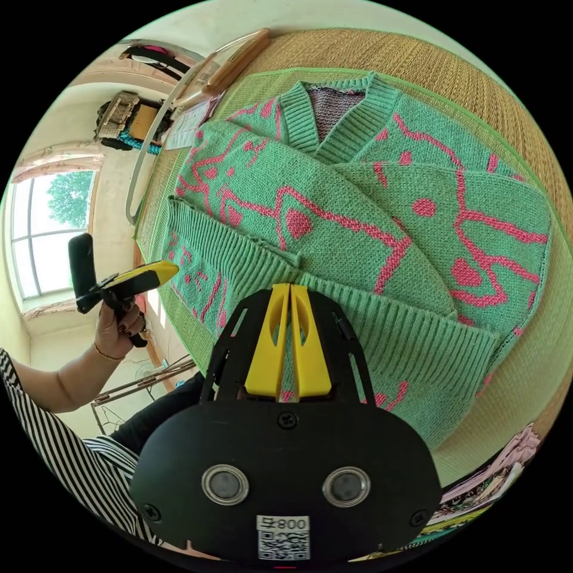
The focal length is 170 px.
Operator: depth from camera for pixel <139, 301>
A rough figure will do. Write numbers in words.
Robot: Two hundred eighty-four centimetres.
Operator: I want to know how far pixel <245, 409> is from the camera. A rough figure will do. Write numbers in words.
Robot: Five centimetres.
Operator: Checking: how far is pixel <301, 427> from my camera right now? A rough figure will do. Write numbers in words.
Robot: Four centimetres.
Operator: depth from camera for pixel <330, 375>
A rough figure will do. Write numbers in words.
Robot: Six centimetres.
Operator: Camera distance of pixel <323, 436>? A rough figure will do. Write numbers in words.
Robot: Four centimetres.
